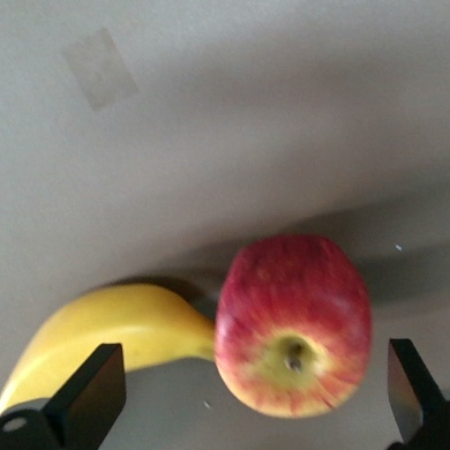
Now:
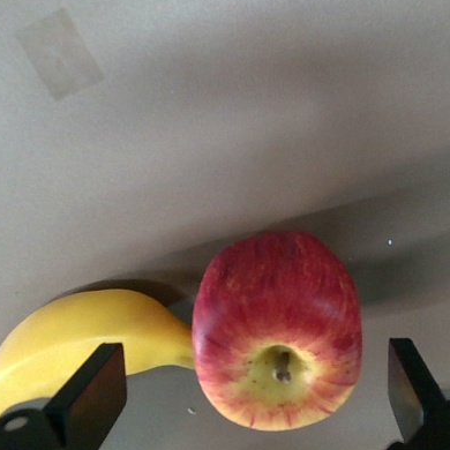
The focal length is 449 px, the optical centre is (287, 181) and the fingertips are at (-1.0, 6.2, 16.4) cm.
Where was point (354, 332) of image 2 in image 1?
[364, 330]
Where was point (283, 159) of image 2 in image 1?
[301, 166]
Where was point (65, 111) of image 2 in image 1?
[102, 120]
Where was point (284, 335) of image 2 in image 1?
[303, 326]
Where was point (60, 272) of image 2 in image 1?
[91, 268]
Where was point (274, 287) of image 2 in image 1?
[301, 282]
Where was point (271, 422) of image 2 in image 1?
[277, 407]
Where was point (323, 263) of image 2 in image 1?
[344, 265]
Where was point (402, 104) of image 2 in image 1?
[411, 116]
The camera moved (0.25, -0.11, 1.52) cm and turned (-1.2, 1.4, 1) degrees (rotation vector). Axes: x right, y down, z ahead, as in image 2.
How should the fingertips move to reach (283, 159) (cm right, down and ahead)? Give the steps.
In image 1: (301, 166)
Lens distortion: small
Corrected for the turn = (301, 166) rotated by (1.2, -1.4, -1) degrees = (290, 156)
Shift in x = 290 − 283 = 7 px, too small to triangulate
Depth by eye ≈ 19.1 cm
Right of the camera = (x − centre x) × depth / focal length = (283 − 287) × 19.1 / 449 = -0.2 cm
Down from the camera = (y − centre y) × depth / focal length = (159 − 181) × 19.1 / 449 = -0.9 cm
From the fingertips = (right, down, depth) − fingertips = (-0.2, -0.9, 19.1) − (-1.0, 6.2, 16.4) = (0.8, -7.1, 2.7) cm
Between the fingers? no
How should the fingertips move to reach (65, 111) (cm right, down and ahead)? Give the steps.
In image 1: (102, 120)
Lens distortion: small
Corrected for the turn = (102, 120) rotated by (1.2, -1.4, -1) degrees = (87, 113)
Shift in x = 87 − 65 = 22 px
Pixels from centre = 87 − 287 = -200 px
Depth = (focal length × move right − pixels from centre × move ahead) / shift = (449 × 0.25 − (-200) × 1.52) / 22 = (112.25 − (-304)) / 22 = 416.25 / 22 = 18.9 cm
Right of the camera = (x − centre x) × depth / focal length = (65 − 287) × 18.9 / 449 = -9.3 cm
Down from the camera = (y − centre y) × depth / focal length = (111 − 181) × 18.9 / 449 = -2.9 cm
From the fingertips = (right, down, depth) − fingertips = (-9.3, -2.9, 18.9) − (-1.0, 6.2, 16.4) = (-8.3, -9.1, 2.5) cm
Between the fingers? no
